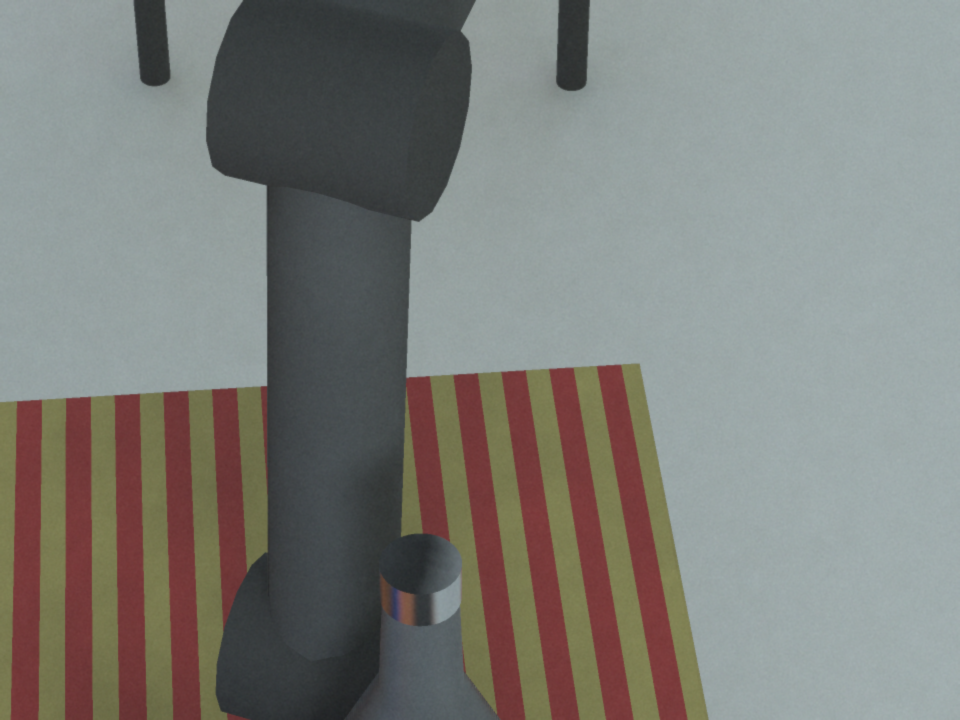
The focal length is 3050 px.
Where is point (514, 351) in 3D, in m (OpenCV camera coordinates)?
(0.029, -0.007, 2.529)

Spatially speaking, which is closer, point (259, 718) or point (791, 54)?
point (259, 718)

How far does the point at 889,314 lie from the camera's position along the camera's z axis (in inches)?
100.99

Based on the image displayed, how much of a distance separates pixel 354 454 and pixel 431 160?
135 mm

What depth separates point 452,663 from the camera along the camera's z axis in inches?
44.18

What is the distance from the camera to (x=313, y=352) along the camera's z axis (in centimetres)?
112.9

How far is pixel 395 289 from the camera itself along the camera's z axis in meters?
1.124

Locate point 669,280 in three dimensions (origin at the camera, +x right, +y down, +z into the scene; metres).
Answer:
(0.161, -0.068, 2.594)

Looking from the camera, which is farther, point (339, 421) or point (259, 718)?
point (259, 718)

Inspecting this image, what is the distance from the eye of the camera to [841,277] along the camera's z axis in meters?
2.598

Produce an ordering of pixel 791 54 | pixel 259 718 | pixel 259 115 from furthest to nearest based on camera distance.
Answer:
pixel 791 54 > pixel 259 718 > pixel 259 115

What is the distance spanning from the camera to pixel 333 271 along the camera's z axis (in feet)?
3.625

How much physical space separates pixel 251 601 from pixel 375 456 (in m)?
0.108

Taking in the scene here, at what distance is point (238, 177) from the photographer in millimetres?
1099

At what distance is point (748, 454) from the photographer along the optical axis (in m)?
2.444

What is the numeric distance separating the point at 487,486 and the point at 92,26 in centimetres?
139.9

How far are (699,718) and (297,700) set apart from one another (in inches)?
10.73

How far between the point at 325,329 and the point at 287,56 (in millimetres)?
112

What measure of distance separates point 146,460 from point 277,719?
13.31 inches

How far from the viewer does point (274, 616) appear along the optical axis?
1.229m

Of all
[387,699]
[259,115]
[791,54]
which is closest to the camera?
[259,115]

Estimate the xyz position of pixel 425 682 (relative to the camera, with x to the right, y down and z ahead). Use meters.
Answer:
(-0.020, 0.118, 1.121)
